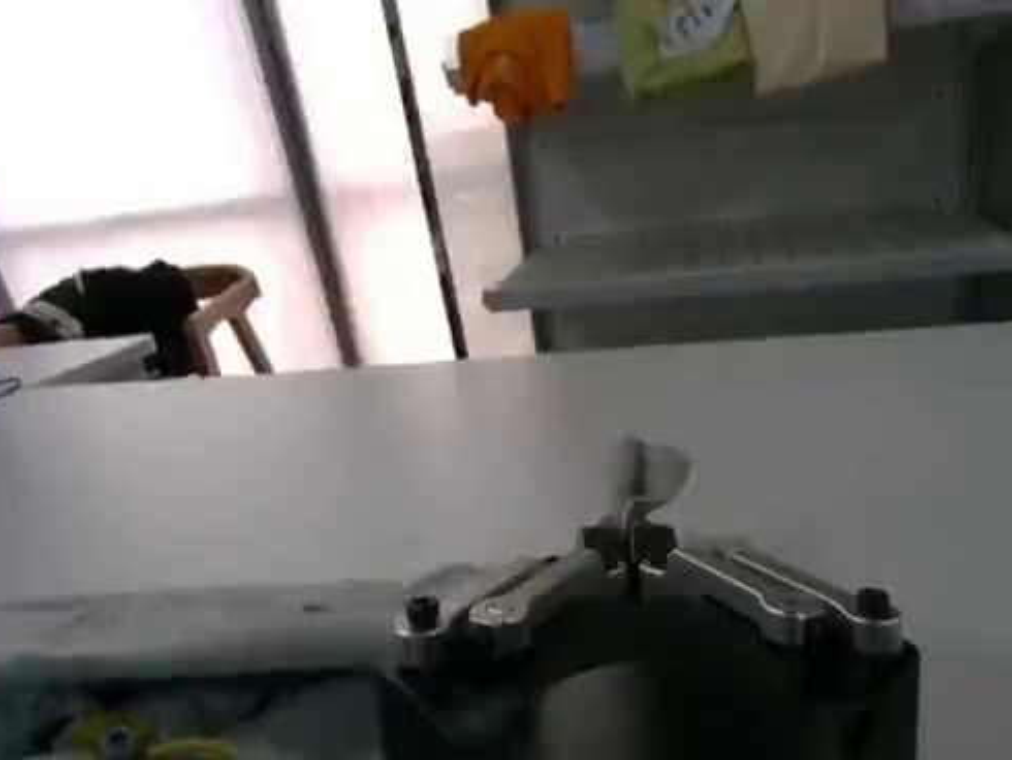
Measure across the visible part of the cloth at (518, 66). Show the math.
Real size ~ 18.1 cm
Opposite edges: (462, 71), (573, 63)
Size in the image = sqrt((573 - 462)**2 + (71 - 63)**2) = 111 px
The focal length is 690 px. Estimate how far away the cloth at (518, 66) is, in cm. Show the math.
Depth = focal length * real size / size in the image = 690 * 18.1 / 111 = 112.5 cm
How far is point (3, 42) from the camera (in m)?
1.876
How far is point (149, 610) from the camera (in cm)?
32.8
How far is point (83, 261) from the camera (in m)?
2.108
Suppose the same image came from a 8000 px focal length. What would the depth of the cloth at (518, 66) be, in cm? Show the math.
Depth = focal length * real size / size in the image = 8000 * 18.1 / 111 = 1304.5 cm
